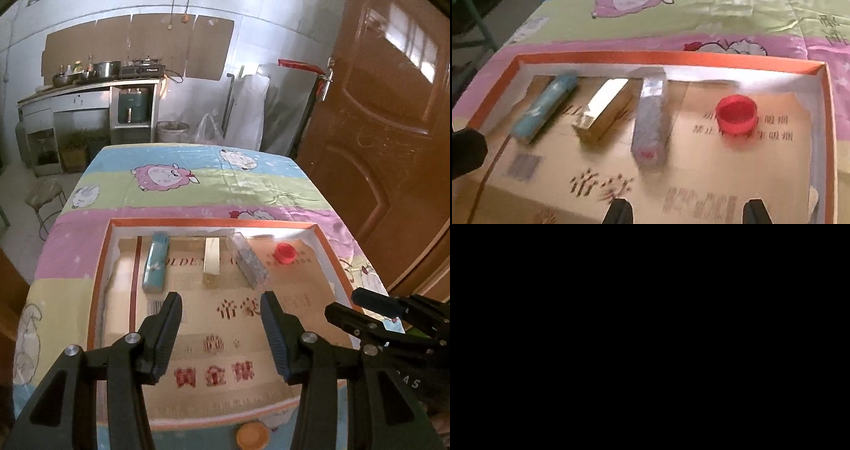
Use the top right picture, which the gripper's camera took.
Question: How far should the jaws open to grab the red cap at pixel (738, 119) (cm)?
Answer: 3.2 cm

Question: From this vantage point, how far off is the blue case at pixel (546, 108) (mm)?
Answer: 256 mm

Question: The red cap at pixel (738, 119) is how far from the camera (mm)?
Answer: 222 mm

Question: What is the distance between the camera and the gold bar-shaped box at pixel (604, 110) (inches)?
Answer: 9.3 in

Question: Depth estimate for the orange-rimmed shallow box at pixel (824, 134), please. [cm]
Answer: 19.5 cm

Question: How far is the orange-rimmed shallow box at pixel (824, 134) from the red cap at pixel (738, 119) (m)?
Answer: 0.062 m

